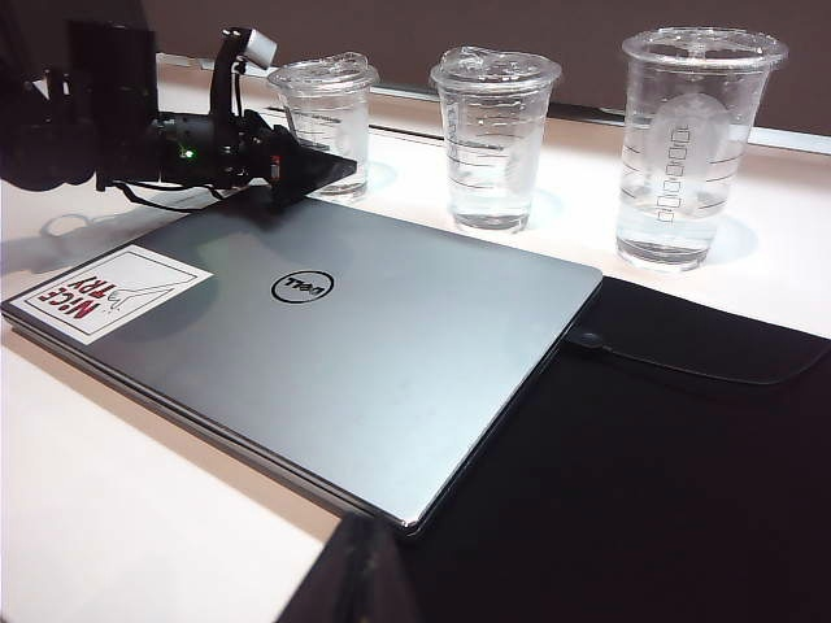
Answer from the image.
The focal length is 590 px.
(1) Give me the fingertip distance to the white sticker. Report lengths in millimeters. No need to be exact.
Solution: around 343mm
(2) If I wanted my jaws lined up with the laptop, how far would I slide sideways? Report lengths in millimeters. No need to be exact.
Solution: left by 34mm
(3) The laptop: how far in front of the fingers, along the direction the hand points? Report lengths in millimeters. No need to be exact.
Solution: around 199mm
